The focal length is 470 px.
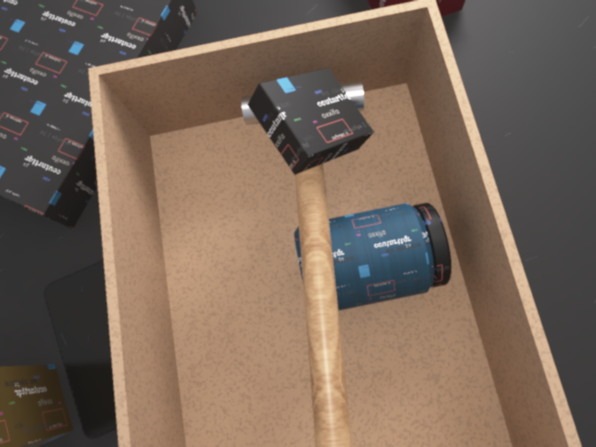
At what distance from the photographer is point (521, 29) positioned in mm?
520

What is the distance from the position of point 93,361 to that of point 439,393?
0.323 m

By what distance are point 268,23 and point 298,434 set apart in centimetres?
43.9

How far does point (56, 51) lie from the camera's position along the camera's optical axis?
0.491 meters

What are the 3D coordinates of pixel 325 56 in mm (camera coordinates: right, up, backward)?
(26, 155, -436)

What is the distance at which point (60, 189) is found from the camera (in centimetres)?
45.3

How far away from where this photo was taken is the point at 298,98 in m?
0.372

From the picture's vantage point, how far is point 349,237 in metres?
0.387

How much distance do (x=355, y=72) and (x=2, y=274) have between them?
16.28 inches

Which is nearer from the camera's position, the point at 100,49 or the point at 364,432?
the point at 364,432

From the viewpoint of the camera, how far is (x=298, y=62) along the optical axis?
0.438 metres

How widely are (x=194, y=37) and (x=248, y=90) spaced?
0.448 feet

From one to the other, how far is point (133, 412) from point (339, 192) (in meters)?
0.271

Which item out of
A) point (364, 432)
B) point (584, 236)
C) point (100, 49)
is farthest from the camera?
point (100, 49)

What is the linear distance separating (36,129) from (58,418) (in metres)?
0.274

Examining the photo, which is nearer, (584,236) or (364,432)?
(364,432)

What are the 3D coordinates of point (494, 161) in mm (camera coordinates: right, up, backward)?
(202, 63, -482)

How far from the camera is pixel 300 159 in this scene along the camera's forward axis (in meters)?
0.358

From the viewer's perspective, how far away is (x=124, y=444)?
0.322m

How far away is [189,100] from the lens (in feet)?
1.522

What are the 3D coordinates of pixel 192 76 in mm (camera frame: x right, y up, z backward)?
(-96, 133, -428)

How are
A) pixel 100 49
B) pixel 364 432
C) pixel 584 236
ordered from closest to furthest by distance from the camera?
pixel 364 432
pixel 584 236
pixel 100 49
